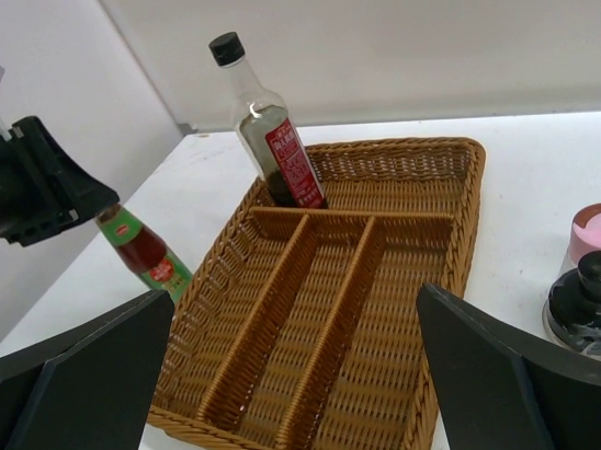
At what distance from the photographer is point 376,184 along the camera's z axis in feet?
1.884

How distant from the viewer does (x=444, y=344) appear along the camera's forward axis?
0.385 ft

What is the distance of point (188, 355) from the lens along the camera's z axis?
47.0 cm

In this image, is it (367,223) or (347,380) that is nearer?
(347,380)

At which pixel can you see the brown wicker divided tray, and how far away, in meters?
(407, 440), 0.284 meters

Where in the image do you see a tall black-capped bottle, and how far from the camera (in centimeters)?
[265,123], 46.4 centimeters

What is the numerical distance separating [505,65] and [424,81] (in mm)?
114

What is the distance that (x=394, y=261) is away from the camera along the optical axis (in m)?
0.474

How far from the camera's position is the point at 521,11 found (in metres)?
0.529

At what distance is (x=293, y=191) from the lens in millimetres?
516

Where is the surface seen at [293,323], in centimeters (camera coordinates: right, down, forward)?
(-0.8, 10.7, 46.4)

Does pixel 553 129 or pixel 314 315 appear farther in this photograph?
pixel 553 129

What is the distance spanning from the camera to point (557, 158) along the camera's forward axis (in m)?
0.506

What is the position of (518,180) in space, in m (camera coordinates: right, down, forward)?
(0.257, -0.053, 0.504)

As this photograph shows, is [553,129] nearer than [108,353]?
No

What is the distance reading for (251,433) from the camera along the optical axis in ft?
1.287

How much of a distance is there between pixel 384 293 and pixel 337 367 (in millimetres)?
94

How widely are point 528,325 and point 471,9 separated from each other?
1.335ft

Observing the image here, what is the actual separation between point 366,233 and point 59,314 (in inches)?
19.43
